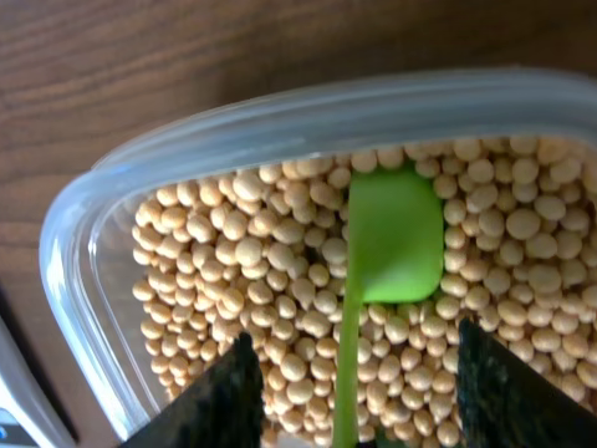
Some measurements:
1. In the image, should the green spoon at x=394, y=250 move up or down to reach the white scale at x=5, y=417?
down
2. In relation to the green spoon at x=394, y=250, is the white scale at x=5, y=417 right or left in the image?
left
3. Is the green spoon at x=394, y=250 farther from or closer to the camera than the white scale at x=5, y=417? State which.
closer
